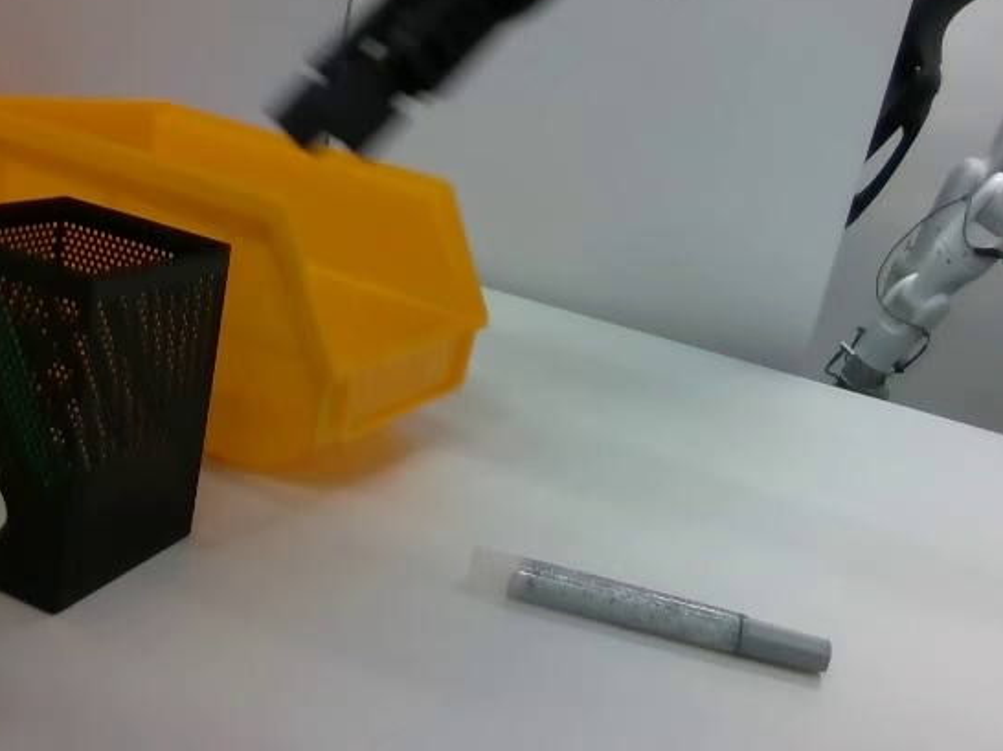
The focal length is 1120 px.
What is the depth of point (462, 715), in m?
0.338
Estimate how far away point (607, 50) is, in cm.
81.8
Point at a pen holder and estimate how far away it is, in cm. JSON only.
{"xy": [57, 333], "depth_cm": 32.5}
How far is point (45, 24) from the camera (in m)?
0.578
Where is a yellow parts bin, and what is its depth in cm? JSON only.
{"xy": [357, 305], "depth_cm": 55.9}
